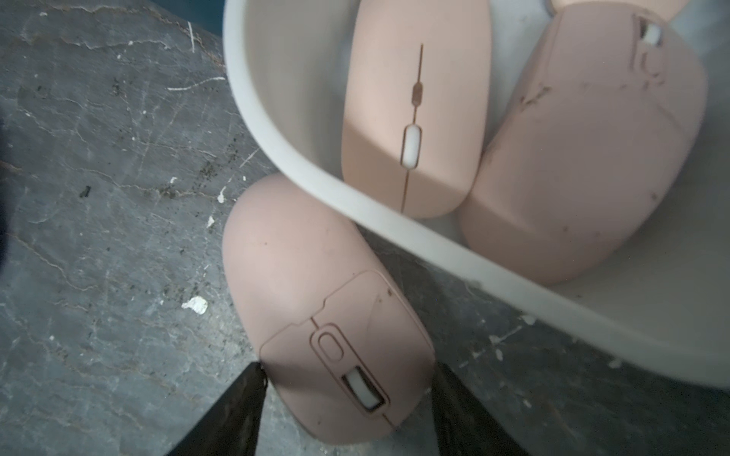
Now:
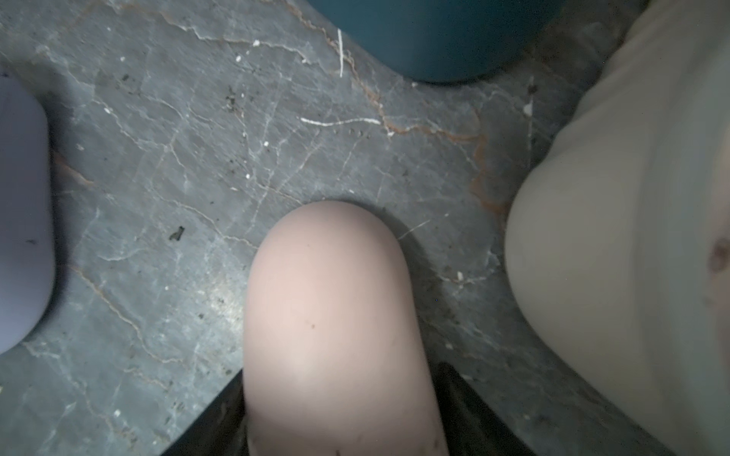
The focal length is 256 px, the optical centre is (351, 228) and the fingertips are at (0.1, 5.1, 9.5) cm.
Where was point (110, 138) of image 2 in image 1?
[31, 134]
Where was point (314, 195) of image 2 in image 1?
[182, 141]
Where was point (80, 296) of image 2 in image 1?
[17, 255]
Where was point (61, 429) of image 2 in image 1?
[10, 360]
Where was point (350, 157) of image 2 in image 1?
[206, 108]
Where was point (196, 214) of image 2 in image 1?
[98, 175]
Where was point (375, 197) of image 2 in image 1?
[227, 132]
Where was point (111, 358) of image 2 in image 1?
[44, 296]
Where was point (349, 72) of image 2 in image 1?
[198, 47]
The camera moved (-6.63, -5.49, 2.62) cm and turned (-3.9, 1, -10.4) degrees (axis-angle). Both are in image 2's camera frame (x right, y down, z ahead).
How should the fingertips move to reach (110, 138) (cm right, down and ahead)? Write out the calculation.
Match in image 1: (31, 134)
Lens distortion: small
Corrected for the turn = (31, 134) rotated by (3.9, -1, 10.4) degrees = (33, 51)
Shift in y = 51 - 138 = -87 px
Pixels from centre = 51 - 228 = -177 px
Depth = (focal length × move down - pixels from centre × move ahead) / shift = (256 × (-5.49) - (-177) × 2.62) / (-87) = (-1405.44 - (-463.74)) / (-87) = -941.7 / (-87) = 10.8 cm
Right of the camera ≈ -10.2 cm
Down from the camera ≈ -3.6 cm
From the fingertips = (right, down, depth) - fingertips = (-10.2, -3.6, 10.8) - (0.1, 5.1, 9.5) = (-10.3, -8.7, 1.3) cm
Is that point where the fingertips would close? no
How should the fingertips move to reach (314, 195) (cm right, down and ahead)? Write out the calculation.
Match in image 1: (182, 141)
Lens distortion: small
Corrected for the turn = (182, 141) rotated by (3.9, -1, 10.4) degrees = (191, 89)
Shift in x = 191 - 314 = -123 px
Pixels from centre = 191 - 351 = -160 px
Depth = (focal length × move right - pixels from centre × move ahead) / shift = (256 × (-6.63) - (-160) × 2.62) / (-123) = (-1697.28 - (-419.2)) / (-123) = -1278.08 / (-123) = 10.4 cm
Right of the camera = (x - centre x) × depth / focal length = (314 - 351) × 10.4 / 256 = -1.5 cm
Down from the camera = (y - centre y) × depth / focal length = (195 - 228) × 10.4 / 256 = -1.3 cm
From the fingertips = (right, down, depth) - fingertips = (-1.5, -1.3, 10.4) - (0.1, 5.1, 9.5) = (-1.6, -6.4, 0.9) cm
Is that point where the fingertips would close? no
